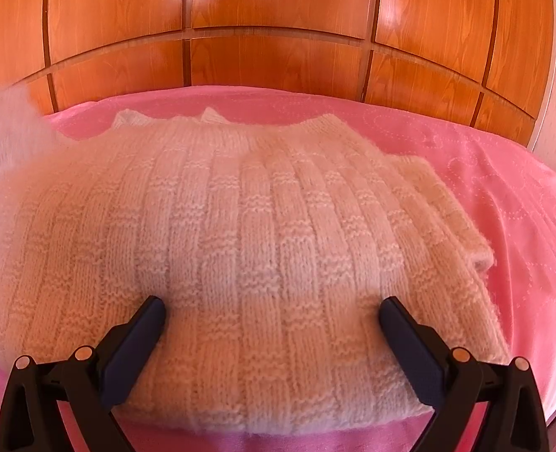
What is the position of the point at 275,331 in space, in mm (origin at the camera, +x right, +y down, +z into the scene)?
(-1, 43, 99)

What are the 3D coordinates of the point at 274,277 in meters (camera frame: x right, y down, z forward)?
(-0.002, 0.022, 0.110)

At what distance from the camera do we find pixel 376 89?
51.0 cm

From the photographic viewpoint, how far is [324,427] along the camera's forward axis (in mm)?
80

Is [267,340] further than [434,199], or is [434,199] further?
[434,199]

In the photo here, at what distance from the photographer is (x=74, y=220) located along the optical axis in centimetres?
11.0

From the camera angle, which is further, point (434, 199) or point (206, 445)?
point (434, 199)

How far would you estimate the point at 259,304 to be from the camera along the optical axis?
0.105 m

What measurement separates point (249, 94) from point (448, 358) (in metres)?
0.469

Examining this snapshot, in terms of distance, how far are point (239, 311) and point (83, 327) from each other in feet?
0.258

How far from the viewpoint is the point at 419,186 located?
17.7 cm

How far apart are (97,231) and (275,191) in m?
0.099

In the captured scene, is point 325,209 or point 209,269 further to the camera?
point 325,209

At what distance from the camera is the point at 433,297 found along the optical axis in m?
0.104

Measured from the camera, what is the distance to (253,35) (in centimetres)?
41.8

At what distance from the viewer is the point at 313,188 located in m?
0.143

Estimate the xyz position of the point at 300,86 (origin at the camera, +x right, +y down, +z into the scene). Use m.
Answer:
(0.049, -0.303, 0.502)

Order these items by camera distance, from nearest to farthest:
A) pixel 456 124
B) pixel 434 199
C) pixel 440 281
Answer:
pixel 440 281 → pixel 434 199 → pixel 456 124

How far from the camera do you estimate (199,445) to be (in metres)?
0.080

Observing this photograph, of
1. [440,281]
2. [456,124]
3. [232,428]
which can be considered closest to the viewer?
[232,428]

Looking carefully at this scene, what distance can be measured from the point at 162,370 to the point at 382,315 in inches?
3.76

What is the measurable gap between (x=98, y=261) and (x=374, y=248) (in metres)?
0.137

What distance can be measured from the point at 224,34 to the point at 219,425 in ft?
1.894
